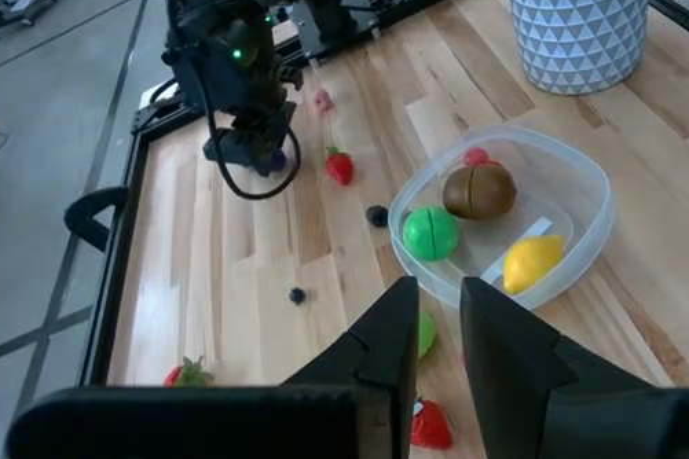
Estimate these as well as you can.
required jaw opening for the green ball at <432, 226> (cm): 4.7
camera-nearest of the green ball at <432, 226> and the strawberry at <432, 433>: strawberry
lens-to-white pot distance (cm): 40.6
